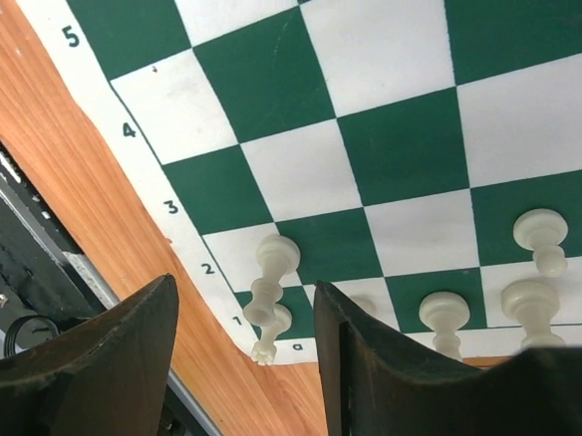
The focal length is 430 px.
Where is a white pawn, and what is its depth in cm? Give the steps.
Position in the image: (539, 231)
Edge pixels: (526, 212), (566, 264)
Apparent size = √((566 - 526)² + (264 - 212)²) = 66 px
True size ≈ 2.3 cm
Depth = focal length × true size / apparent size = 430 × 2.3 / 66 = 15.0 cm
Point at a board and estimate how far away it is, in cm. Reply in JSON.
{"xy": [363, 126], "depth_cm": 14.2}
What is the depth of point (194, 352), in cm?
26.2
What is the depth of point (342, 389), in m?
0.091
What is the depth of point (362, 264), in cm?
18.1
